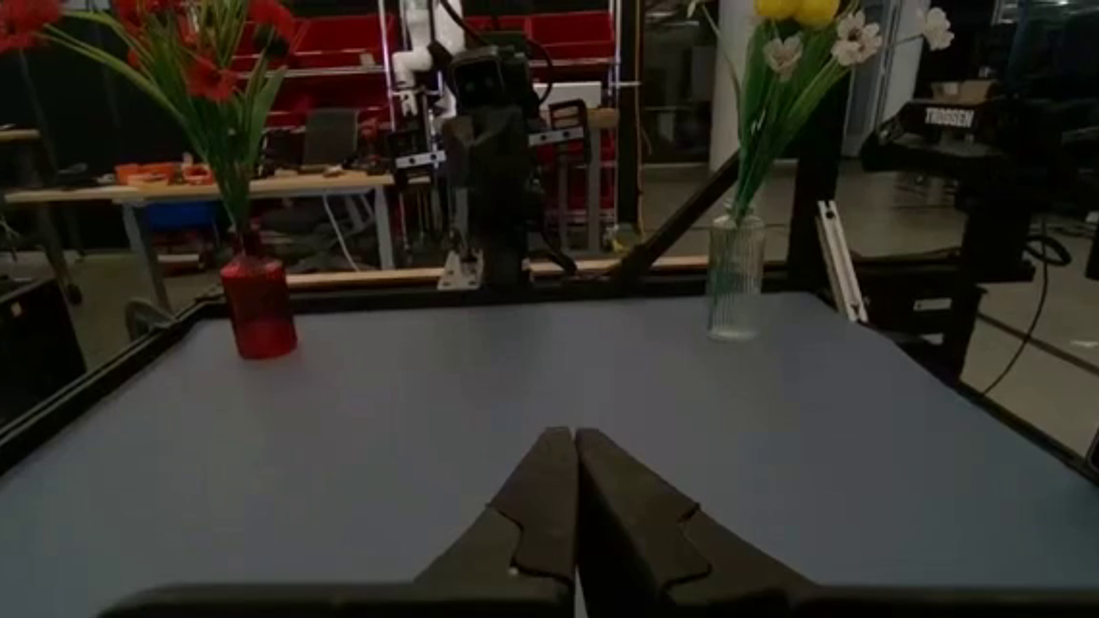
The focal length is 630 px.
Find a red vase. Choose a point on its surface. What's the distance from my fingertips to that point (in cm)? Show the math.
Where the fingertips would meet: at (583, 462), depth ≈ 11.0 cm
Red vase: at (253, 273), depth ≈ 59.7 cm
Forward = object depth − fingertip depth = 59.7 − 11.0 = 48.7 cm
Right of the fingertips ≈ -27.0 cm
Down from the fingertips ≈ -9.6 cm
Straight-line distance = √(forward² + right² + down²) = √(48.7² + (-27.0)² + (-9.6)²) = 56.5 cm
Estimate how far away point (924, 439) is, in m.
0.43
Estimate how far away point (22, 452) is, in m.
0.46
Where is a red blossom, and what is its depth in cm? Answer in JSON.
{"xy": [209, 80], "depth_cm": 43.5}
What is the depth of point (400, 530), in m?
0.37
